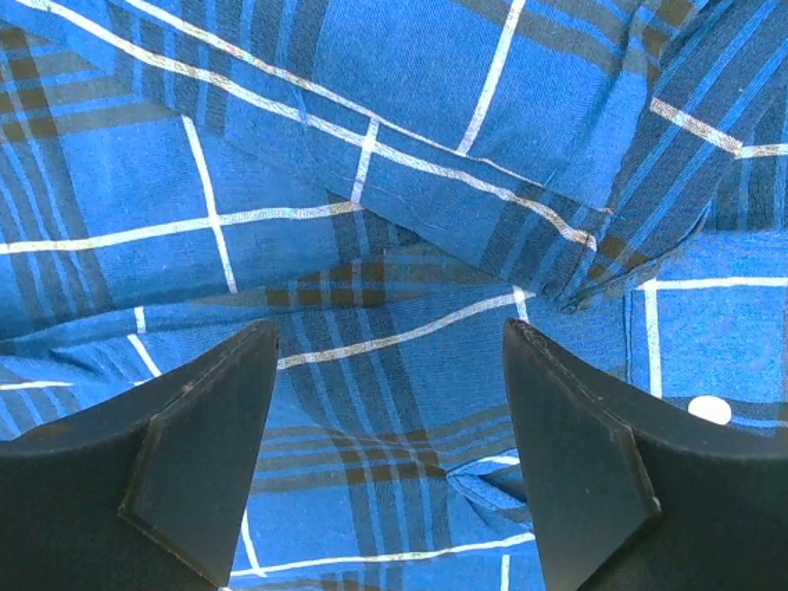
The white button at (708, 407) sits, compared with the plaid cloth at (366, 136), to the right in the photo.
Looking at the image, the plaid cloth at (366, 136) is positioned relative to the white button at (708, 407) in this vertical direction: up.
